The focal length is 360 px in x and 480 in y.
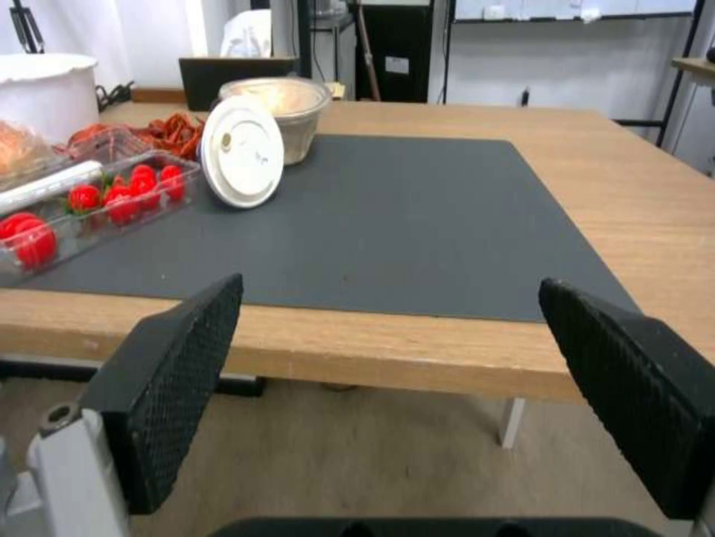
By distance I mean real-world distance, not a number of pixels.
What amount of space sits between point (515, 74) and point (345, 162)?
8.594 ft

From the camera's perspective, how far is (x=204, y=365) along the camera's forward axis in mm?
89

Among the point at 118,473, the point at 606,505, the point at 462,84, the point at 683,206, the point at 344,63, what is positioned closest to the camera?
the point at 118,473

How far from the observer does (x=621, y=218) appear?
36.7 cm

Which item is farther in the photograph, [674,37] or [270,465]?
[674,37]

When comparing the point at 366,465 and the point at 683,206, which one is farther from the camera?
the point at 366,465

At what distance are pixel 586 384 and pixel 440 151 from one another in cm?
47.3

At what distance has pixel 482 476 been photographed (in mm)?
998

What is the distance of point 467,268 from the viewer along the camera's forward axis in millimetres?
306

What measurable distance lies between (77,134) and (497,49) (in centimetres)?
271.8

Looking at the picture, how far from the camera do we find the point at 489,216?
37.6 centimetres

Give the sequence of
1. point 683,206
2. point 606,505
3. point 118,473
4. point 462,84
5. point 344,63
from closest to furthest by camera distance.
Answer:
point 118,473 < point 683,206 < point 606,505 < point 344,63 < point 462,84

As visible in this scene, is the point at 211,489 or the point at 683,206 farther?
the point at 211,489

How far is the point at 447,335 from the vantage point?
0.25 metres

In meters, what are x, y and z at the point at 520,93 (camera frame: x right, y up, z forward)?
(1.219, 0.998, 2.685)

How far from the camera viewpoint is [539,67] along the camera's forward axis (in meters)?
2.61

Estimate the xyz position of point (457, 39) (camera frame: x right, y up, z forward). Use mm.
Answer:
(720, 1248, 2580)

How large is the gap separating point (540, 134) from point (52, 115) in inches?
28.75

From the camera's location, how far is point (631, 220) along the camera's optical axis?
0.36 metres

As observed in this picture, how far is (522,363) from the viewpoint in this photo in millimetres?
225

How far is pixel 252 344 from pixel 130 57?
0.80 metres

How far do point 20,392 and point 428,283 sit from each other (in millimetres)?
1525

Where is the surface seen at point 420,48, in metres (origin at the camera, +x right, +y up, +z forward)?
(0.439, 1.172, 2.516)
